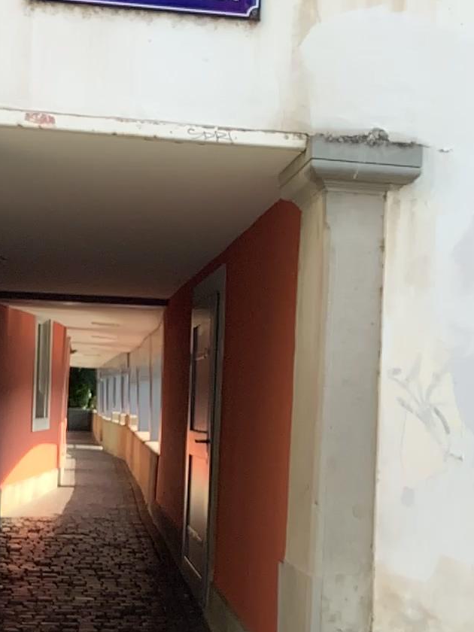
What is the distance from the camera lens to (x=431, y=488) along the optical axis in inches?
161

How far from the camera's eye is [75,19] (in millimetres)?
4033

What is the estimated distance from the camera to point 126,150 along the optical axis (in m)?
4.27

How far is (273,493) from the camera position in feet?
15.6

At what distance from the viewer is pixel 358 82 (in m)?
4.17

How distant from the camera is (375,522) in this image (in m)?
4.06

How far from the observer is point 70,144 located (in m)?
4.23

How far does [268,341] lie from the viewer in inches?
197
